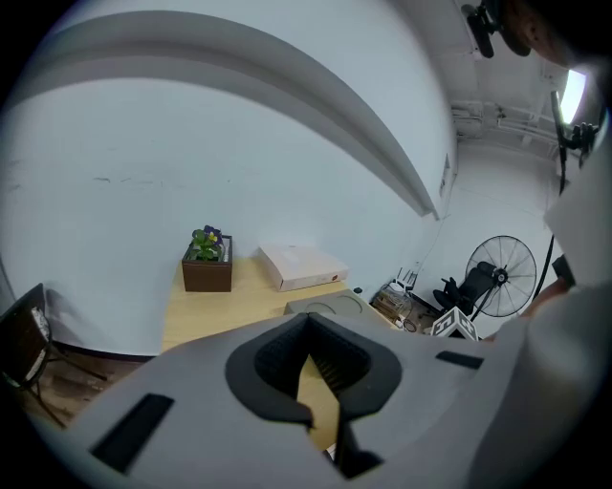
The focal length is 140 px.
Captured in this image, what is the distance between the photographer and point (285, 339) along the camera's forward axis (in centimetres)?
7.9

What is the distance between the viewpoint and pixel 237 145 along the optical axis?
0.400 metres

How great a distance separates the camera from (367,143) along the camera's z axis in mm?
673

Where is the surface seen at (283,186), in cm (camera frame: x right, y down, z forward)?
(-9.4, -23.1, 54.7)

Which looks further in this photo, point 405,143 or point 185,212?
point 405,143

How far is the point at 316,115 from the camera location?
18.84 inches

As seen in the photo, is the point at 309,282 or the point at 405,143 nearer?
the point at 309,282

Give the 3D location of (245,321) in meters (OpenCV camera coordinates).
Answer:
(-0.146, 0.182, 0.302)

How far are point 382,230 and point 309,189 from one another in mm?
799

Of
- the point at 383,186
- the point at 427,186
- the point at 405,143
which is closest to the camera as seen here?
the point at 405,143

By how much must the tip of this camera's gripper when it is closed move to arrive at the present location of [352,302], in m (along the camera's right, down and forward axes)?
(0.130, 0.123, 0.301)

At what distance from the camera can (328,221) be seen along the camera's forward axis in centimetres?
74.6

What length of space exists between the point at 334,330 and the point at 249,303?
347 mm

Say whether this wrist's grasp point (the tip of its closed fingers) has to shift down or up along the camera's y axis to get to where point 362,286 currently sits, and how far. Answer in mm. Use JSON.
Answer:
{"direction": "down", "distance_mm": 349}

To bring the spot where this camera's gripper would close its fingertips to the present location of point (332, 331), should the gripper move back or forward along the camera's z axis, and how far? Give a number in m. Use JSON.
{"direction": "back", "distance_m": 0.030}

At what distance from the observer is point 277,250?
57.6 cm

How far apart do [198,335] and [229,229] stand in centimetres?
37.4

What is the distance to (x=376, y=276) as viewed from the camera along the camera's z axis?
1.407 meters

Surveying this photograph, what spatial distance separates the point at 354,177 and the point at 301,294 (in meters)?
0.653

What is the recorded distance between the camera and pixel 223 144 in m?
0.375

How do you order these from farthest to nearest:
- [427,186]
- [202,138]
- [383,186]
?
1. [427,186]
2. [383,186]
3. [202,138]

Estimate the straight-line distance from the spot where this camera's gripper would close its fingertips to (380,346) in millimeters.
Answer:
58

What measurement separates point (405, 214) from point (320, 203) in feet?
3.583

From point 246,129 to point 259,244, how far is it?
43.6 cm

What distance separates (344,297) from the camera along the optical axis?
0.426m

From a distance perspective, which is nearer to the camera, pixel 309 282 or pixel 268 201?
pixel 309 282

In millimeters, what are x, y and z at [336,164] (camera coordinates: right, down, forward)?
(138, -382, 630)
